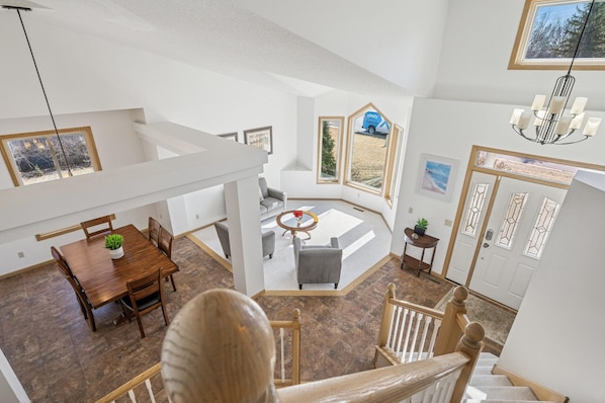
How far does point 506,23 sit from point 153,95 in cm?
558

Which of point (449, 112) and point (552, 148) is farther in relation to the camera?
point (449, 112)

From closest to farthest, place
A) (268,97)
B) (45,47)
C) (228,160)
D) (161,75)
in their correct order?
(228,160) < (45,47) < (161,75) < (268,97)

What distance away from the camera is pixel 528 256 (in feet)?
14.4

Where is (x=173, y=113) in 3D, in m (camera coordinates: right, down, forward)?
(-2.49, -1.68, 5.85)

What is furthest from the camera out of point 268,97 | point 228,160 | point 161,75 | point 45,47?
point 268,97

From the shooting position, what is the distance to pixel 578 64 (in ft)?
12.3

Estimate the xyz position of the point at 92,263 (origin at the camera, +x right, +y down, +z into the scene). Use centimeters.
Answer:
(-300, 89, 428)

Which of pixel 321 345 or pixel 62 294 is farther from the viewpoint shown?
pixel 62 294

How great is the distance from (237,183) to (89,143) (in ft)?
11.8

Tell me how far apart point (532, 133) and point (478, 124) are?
0.65 m

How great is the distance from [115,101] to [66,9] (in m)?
2.24

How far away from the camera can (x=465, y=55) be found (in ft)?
14.8

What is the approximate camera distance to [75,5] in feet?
9.00

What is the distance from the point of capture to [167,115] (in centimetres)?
576

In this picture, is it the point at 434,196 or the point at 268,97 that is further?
the point at 268,97

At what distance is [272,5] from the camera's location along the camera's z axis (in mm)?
2245

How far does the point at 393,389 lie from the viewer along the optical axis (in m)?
0.82

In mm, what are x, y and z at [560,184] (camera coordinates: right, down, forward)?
(3284, -209, 3950)

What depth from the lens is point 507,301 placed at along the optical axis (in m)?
4.68

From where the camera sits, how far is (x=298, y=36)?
2516 mm

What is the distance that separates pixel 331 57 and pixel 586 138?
125 inches

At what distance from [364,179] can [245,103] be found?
374 cm
